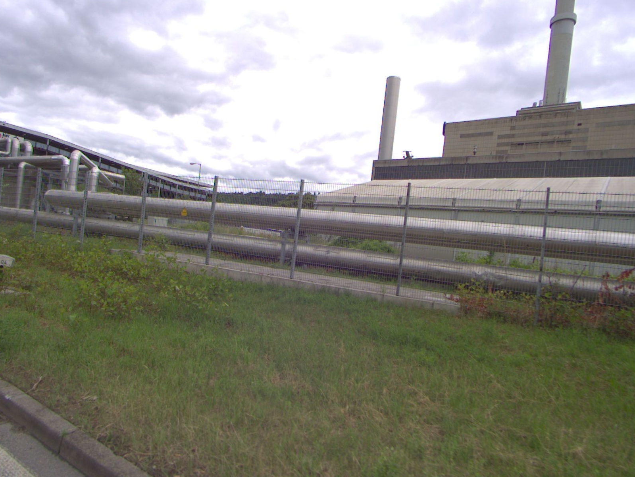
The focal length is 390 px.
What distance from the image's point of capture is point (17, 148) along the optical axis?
51.3 metres

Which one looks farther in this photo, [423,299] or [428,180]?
[428,180]

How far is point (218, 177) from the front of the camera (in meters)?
10.3

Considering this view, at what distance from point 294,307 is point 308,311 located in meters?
0.41

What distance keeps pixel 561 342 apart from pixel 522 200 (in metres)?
21.2

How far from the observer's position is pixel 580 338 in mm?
6353

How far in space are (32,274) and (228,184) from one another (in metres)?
4.71

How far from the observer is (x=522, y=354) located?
5712 millimetres

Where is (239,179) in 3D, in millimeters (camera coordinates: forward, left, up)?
(10003, 2024, 1454)

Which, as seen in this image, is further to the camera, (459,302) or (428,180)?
(428,180)

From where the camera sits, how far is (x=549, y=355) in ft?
19.0

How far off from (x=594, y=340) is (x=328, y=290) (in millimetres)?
4828

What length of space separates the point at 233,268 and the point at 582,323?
7647 millimetres

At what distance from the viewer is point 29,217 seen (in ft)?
43.6

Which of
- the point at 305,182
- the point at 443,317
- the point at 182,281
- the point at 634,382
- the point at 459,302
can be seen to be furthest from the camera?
the point at 305,182

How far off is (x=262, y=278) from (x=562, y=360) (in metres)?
6.19

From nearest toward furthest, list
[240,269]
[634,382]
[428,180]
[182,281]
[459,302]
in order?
[634,382], [182,281], [459,302], [240,269], [428,180]

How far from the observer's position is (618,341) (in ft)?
21.8

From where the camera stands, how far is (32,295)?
5.77 meters

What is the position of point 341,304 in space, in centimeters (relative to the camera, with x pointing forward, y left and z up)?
(783, -47, -127)

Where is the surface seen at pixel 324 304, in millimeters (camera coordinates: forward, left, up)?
(7805, -130, -1266)

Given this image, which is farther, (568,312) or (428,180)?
(428,180)

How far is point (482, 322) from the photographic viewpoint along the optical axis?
732 centimetres
